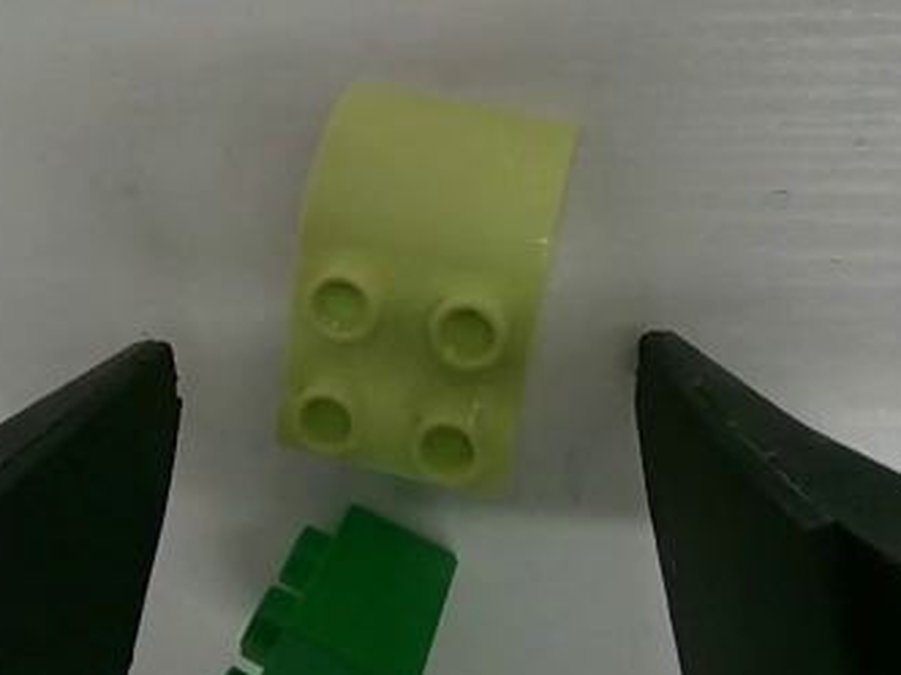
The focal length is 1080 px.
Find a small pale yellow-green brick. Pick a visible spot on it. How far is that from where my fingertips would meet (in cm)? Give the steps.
Where the fingertips would meet: pixel (406, 359), depth ≈ 14.9 cm
Small pale yellow-green brick: pixel (434, 197), depth ≈ 13.3 cm
Ahead = object depth − fingertip depth = 13.3 − 14.9 = -1.6 cm
Right of the fingertips ≈ 0.4 cm
Down from the fingertips ≈ -2.2 cm
Total distance = √(ahead² + right² + down²) = √((-1.6)² + 0.4² + (-2.2)²) = 2.7 cm
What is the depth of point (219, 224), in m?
0.158
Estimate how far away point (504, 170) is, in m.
0.135
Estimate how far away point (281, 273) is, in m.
0.158
